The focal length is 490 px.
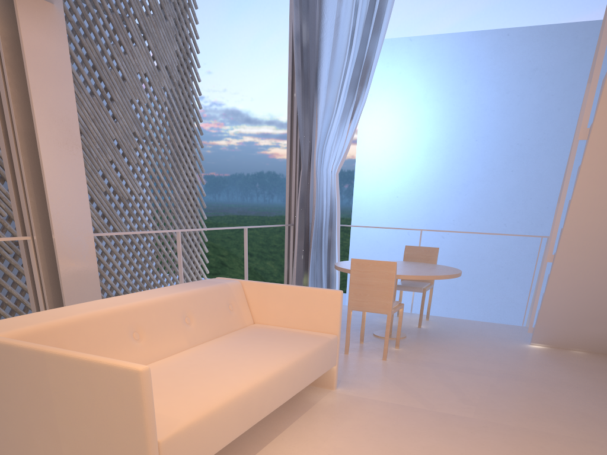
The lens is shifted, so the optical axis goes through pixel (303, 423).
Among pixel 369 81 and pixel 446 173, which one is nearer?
pixel 369 81

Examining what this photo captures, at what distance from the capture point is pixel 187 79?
4563mm

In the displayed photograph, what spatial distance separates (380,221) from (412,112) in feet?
5.60

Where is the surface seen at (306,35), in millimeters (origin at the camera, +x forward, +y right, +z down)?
(2476, 14, -1969)

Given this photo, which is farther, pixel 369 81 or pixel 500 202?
pixel 500 202

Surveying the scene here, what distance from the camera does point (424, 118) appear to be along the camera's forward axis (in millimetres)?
7897

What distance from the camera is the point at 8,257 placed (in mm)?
3054

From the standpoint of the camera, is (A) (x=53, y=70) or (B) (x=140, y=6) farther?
(B) (x=140, y=6)

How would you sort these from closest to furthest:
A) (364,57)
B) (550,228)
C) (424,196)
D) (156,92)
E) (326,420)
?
(326,420)
(364,57)
(156,92)
(550,228)
(424,196)

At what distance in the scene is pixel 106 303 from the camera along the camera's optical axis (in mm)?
1267

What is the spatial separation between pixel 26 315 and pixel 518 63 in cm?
873

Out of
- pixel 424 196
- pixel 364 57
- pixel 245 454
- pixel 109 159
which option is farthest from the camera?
pixel 424 196

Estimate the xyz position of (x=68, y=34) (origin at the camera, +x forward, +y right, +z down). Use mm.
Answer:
(3230, -1557, -2581)

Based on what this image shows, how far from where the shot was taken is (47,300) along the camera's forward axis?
61.0 inches

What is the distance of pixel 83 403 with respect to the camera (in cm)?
89

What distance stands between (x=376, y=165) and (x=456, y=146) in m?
1.35

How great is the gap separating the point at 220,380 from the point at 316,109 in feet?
7.61

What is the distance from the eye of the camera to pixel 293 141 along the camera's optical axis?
2876 mm

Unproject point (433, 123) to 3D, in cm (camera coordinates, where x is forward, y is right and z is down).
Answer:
(787, 210, -484)

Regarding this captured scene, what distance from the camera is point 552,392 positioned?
1.81 metres

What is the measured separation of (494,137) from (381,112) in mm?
1904

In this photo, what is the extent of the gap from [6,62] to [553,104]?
8.26m

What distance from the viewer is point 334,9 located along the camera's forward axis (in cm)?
257
